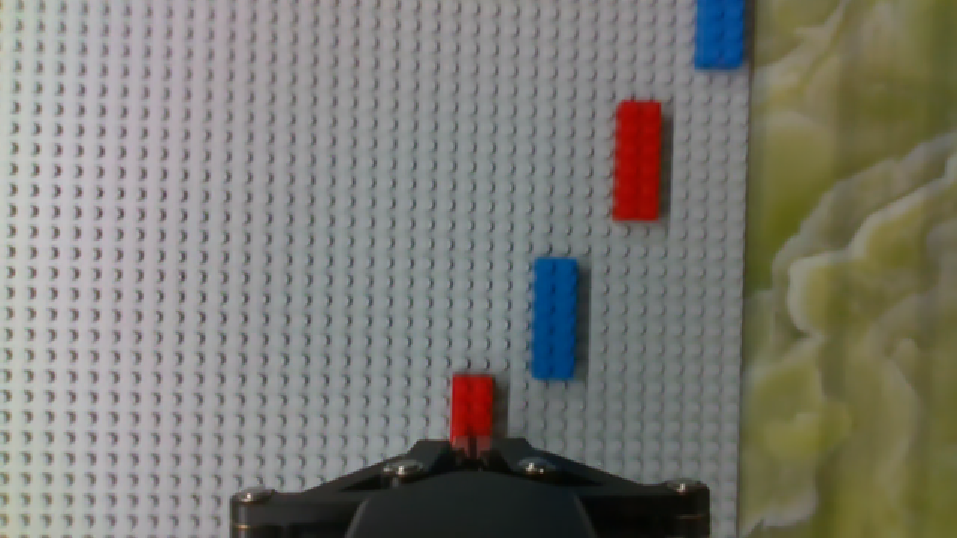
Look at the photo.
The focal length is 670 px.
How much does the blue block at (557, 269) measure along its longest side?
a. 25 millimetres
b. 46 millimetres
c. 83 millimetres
b.

